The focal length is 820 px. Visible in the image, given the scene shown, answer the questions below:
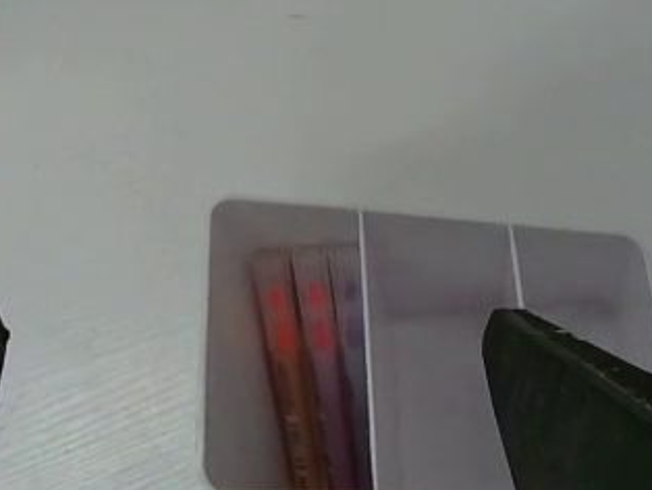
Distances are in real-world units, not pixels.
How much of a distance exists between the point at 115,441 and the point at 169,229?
0.352 feet

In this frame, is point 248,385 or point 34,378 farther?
point 34,378

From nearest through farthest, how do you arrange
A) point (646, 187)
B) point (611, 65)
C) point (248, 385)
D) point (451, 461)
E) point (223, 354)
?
point (223, 354), point (248, 385), point (451, 461), point (646, 187), point (611, 65)

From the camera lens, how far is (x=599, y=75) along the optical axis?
0.409 metres

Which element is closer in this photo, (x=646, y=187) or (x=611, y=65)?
(x=646, y=187)

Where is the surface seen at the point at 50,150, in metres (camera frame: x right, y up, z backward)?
(-0.153, 0.053, -0.441)

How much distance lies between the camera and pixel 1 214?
16.94 inches

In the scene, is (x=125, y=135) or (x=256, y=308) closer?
(x=256, y=308)

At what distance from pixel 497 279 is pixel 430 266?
30 millimetres

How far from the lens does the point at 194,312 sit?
39.3 centimetres

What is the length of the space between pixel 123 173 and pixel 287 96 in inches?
3.79

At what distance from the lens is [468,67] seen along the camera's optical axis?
42.1 cm

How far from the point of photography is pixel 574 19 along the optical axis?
42.3 cm

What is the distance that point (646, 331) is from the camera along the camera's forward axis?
0.308m

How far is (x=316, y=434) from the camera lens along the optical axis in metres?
0.300

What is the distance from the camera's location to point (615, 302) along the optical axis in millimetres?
344

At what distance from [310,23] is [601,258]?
0.214 meters

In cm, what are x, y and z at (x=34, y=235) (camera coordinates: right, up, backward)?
(-15.5, 0.5, -42.2)

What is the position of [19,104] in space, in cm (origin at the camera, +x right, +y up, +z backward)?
(-17.7, 8.1, -45.6)

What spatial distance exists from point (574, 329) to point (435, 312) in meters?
0.058

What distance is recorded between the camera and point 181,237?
1.340ft

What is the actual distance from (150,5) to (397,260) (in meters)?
0.252

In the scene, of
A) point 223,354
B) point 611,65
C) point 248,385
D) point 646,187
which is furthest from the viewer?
point 611,65
